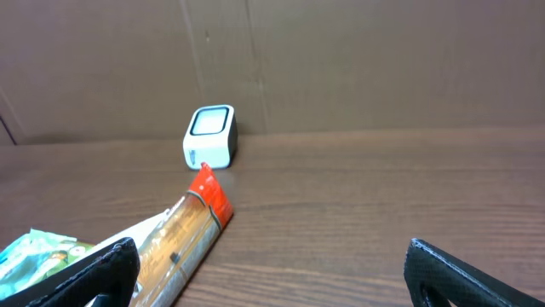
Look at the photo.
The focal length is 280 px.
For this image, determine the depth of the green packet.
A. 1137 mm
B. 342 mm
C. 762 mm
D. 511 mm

B. 342 mm

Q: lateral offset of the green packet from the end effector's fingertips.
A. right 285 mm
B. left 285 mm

B. left 285 mm

